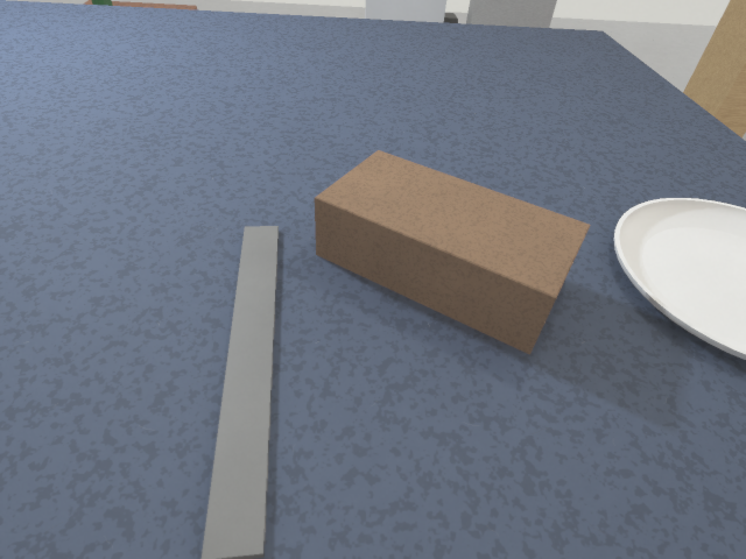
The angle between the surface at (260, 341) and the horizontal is 0°.
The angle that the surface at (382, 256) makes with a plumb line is 0°.
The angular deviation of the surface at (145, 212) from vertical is 90°.
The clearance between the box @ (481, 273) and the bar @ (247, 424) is 1.2 inches.
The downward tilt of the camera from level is 43°.
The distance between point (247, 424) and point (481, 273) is 6.7 inches.
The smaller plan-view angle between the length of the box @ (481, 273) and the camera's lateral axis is 32°.
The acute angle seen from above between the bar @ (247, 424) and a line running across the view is 83°.
